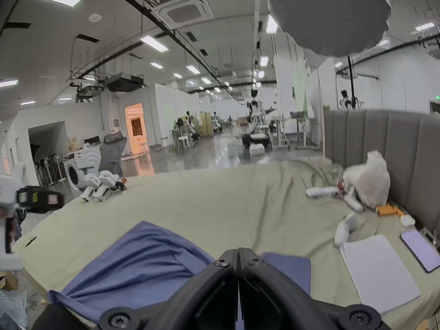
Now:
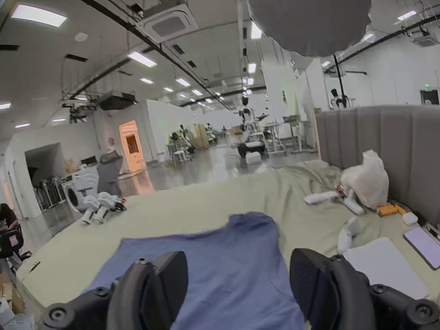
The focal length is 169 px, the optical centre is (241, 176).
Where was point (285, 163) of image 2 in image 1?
[289, 157]
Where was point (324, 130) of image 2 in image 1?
[331, 128]
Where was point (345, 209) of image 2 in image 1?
[344, 205]
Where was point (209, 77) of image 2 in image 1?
[220, 66]
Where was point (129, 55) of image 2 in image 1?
[142, 38]
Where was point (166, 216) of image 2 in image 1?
[166, 198]
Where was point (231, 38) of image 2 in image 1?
[246, 30]
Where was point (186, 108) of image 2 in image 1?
[194, 95]
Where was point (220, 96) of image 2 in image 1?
[229, 86]
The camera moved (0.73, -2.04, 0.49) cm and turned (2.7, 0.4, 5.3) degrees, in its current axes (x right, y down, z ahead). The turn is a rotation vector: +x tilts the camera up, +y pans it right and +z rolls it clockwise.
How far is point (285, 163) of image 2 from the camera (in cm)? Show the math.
Same point in image 1: (289, 157)
Lens distortion: small
Without the rotation = (289, 157) rotated by (-2.7, -0.4, -5.3) degrees = (286, 161)
Shift in y = 161 - 163 = -2 px, too small to triangulate
Estimated depth ≈ 310.5 cm
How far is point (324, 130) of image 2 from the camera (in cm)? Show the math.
Same point in image 1: (331, 128)
Lens distortion: too large to triangulate
Estimated depth ≈ 99.1 cm
